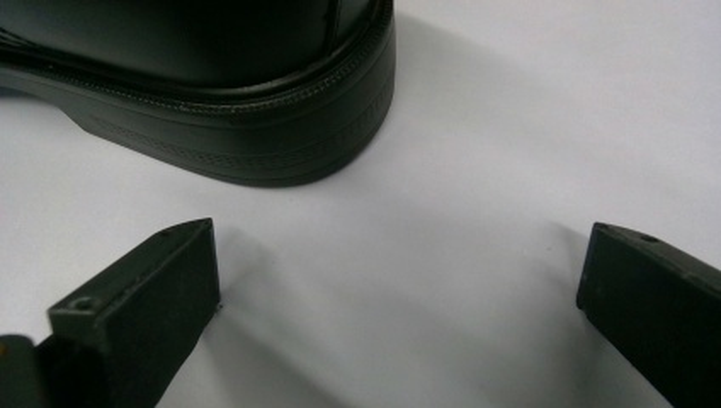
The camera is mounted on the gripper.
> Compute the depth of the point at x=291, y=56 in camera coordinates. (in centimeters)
It's roughly 8.3 cm from the lens.
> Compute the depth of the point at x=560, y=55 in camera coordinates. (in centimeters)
It's roughly 14.2 cm from the lens.
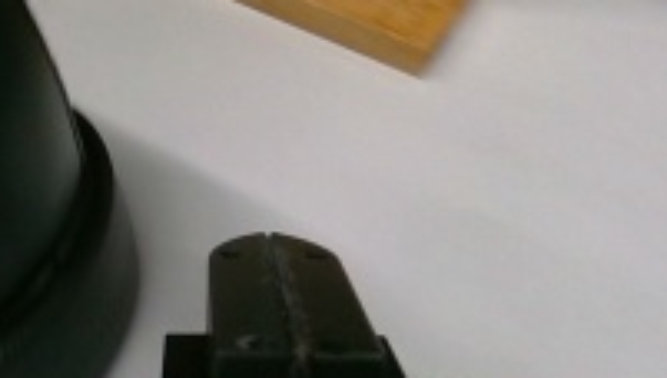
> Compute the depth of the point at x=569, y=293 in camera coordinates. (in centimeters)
It's roughly 17.4 cm from the lens.
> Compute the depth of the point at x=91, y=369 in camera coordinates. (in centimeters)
It's roughly 13.9 cm from the lens.
